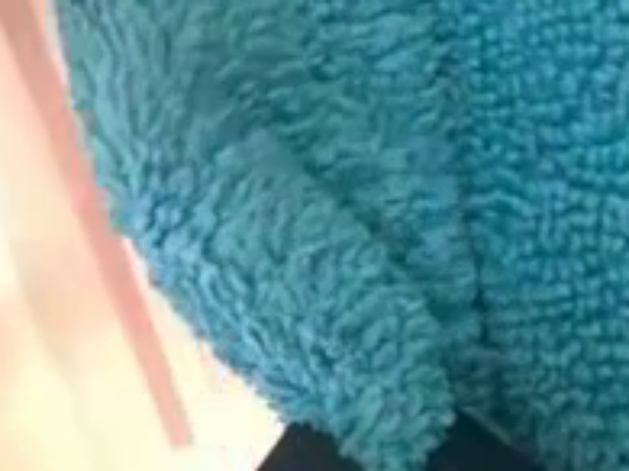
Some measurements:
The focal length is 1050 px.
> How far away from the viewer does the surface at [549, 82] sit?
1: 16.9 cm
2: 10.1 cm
2
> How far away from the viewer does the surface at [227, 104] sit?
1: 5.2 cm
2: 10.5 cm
2
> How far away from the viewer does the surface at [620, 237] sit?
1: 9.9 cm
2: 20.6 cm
1
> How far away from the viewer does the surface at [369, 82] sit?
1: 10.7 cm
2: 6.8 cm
1
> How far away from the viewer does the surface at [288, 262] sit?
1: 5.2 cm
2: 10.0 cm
2
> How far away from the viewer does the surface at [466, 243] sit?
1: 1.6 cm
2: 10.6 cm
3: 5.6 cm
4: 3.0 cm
2
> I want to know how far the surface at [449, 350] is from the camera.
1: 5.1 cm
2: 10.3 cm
2
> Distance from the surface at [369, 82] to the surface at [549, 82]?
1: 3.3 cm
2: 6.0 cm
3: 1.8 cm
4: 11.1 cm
3
